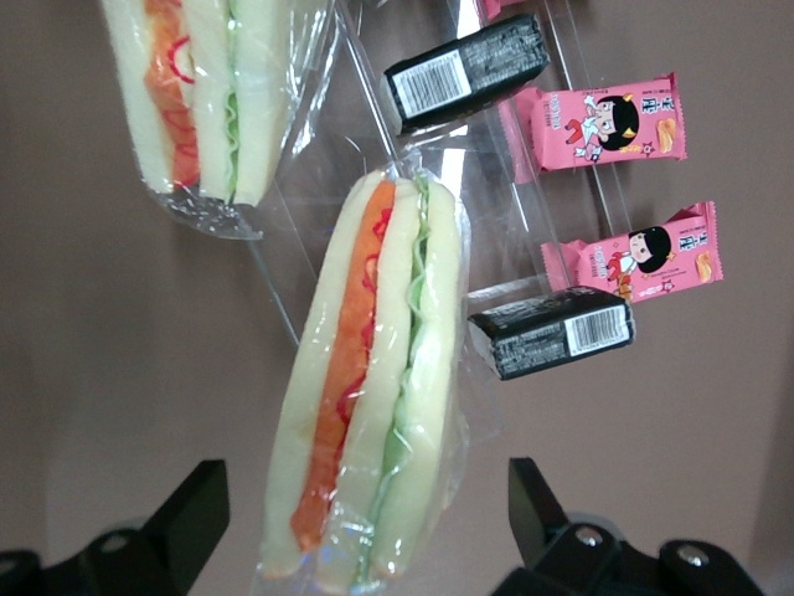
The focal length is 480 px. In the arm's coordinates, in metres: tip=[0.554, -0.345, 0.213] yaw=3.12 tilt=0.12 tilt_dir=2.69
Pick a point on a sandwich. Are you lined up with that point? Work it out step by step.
Sandwich: at (371, 399)
Going straight down, the gripper lands at: (372, 462)
Offset right in the picture ≈ 0.001 m
Offset up in the picture ≈ 0.023 m
Picture right, in the arm's axes = (cos(yaw), sin(yaw)) = (cos(3.12), sin(3.12)) = (-1.000, 0.022)
Picture up, in the arm's axes = (-sin(yaw), cos(yaw)) = (-0.022, -1.000)
Move = offset right × picture right + offset up × picture up = 0.001 × (-1.000, 0.022) + 0.023 × (-0.022, -1.000) = (-0.002, -0.023) m
New position = tip + move = (0.554, -0.345) + (-0.002, -0.023) = (0.552, -0.368) m
Distance to move = √((-0.002)² + (-0.023)²) = 0.023 m
Lined up (within 0.02 m)? 0.023 ≥ 0.02, so no
